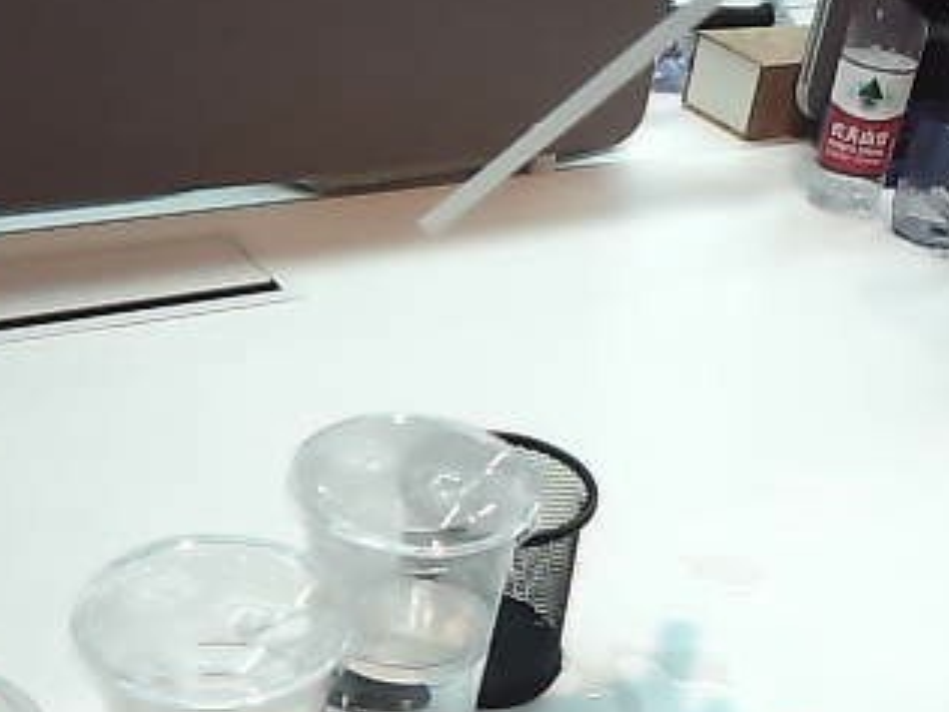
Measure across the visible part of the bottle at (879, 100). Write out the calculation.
Real span ~ 6.4 cm
Endpoints: (833, 88), (906, 108)
Apparent span = sqrt((906 - 833)**2 + (108 - 88)**2) = 76 px
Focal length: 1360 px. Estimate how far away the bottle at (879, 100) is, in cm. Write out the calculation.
Depth = focal length * real span / apparent span = 1360 * 6.4 / 76 = 114.5 cm
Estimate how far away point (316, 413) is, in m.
0.832
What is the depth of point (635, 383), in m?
0.918
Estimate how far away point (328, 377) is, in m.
0.869
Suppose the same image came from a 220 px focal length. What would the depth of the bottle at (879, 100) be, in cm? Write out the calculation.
Depth = focal length * real span / apparent span = 220 * 6.4 / 76 = 18.5 cm
